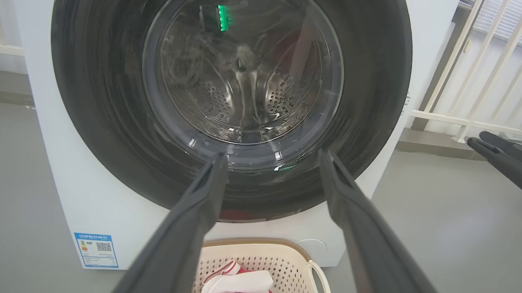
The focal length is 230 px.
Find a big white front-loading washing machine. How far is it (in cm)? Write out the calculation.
Pixel: (204, 54)
Edge pixels: (37, 111), (408, 111)
Apparent size = 408 - 37 = 371 px
Real size ≈ 58.6 cm
Distance = focal length · real size / apparent size = 230 · 58.6 / 371 = 36.3 cm
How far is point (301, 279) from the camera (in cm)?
47.7
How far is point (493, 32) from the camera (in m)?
1.355
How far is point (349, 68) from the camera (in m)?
0.342
